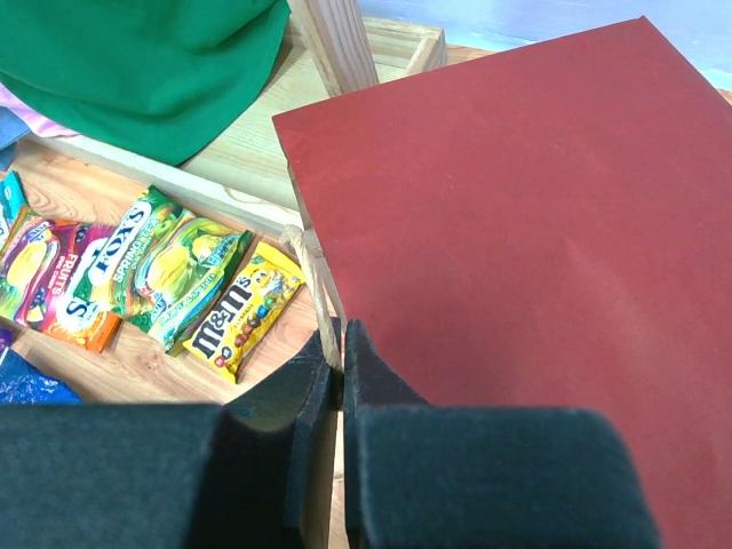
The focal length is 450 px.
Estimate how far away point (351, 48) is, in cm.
31.8
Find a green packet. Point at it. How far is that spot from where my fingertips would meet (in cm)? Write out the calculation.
Where the fingertips would meet: at (343, 330), depth ≈ 14.9 cm
Green packet: at (168, 260), depth ≈ 42.4 cm
Forward = object depth - fingertip depth = 42.4 - 14.9 = 27.5 cm
Right of the fingertips ≈ -17.9 cm
Down from the fingertips ≈ -3.0 cm
Straight-line distance = √(forward² + right² + down²) = √(27.5² + (-17.9)² + (-3.0)²) = 32.9 cm
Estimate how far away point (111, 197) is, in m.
0.52
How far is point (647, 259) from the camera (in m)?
0.18
